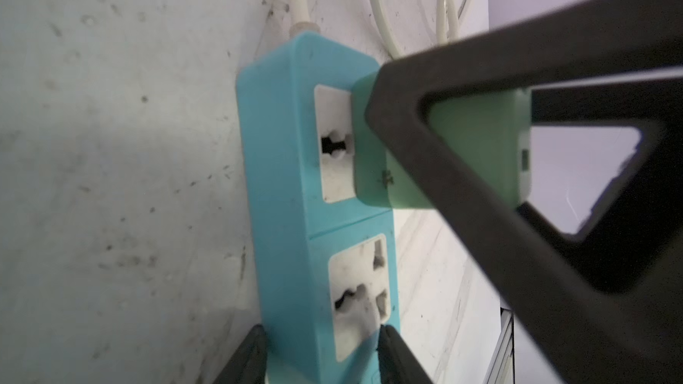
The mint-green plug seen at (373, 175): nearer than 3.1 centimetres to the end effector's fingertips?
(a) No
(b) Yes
a

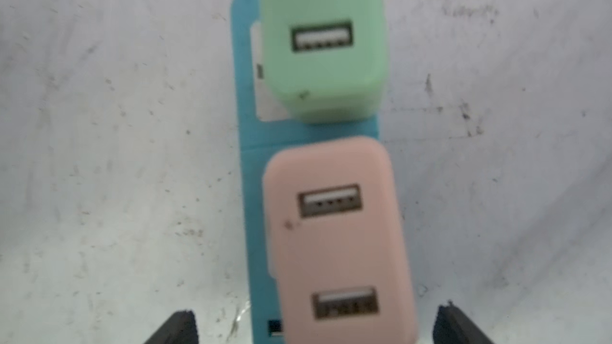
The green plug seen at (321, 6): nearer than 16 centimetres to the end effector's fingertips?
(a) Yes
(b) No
a

